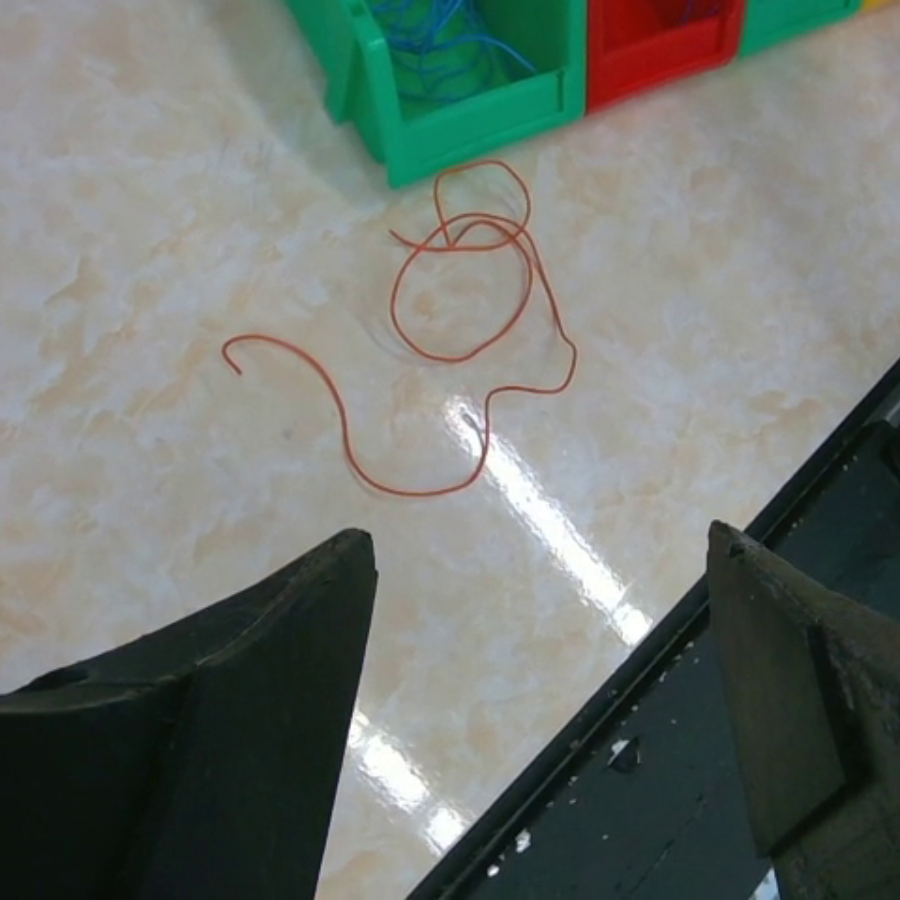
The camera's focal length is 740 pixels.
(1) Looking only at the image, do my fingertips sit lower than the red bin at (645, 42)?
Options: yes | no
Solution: yes
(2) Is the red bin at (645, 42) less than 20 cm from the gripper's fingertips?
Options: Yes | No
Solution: No
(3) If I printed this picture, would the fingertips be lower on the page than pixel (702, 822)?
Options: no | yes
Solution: no
